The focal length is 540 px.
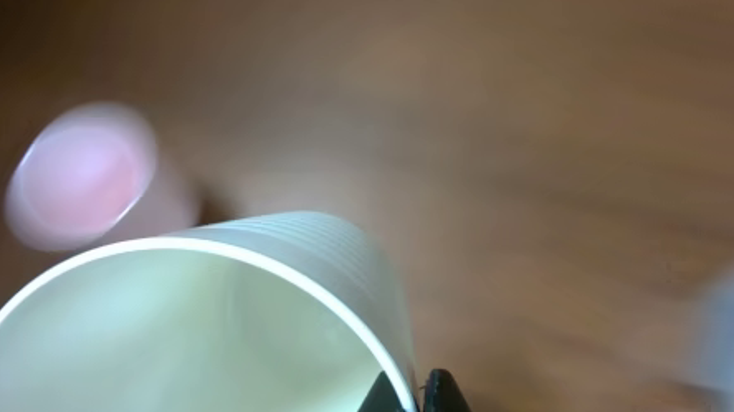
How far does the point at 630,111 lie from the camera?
352 millimetres

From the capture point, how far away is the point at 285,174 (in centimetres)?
37.9

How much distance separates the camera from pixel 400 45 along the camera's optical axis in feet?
1.30

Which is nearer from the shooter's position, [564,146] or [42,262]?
[564,146]

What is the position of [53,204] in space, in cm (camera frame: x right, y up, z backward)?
(-17.9, 0.1, -32.6)

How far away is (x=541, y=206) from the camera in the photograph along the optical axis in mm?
343

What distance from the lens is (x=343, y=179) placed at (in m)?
0.37

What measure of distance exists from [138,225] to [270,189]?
0.292 ft

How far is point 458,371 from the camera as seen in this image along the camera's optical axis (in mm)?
320

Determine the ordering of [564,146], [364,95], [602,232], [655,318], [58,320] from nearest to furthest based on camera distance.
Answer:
[58,320], [655,318], [602,232], [564,146], [364,95]

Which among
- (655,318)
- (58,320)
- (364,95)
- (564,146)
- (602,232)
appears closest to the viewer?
(58,320)

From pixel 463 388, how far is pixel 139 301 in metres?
0.23

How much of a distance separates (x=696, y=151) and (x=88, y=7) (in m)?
0.48

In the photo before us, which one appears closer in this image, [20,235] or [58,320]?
[58,320]

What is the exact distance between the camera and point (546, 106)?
36.3 cm

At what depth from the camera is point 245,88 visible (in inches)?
16.03

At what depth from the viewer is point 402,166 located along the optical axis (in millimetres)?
367

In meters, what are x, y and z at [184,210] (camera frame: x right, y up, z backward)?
(-0.123, -0.003, -0.379)

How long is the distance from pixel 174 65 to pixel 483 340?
305mm

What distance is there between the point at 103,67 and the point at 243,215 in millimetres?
176

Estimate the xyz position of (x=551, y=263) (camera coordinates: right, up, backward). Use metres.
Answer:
(0.117, -0.037, -0.330)

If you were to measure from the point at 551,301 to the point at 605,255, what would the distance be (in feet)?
0.15

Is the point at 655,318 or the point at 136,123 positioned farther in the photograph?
the point at 136,123
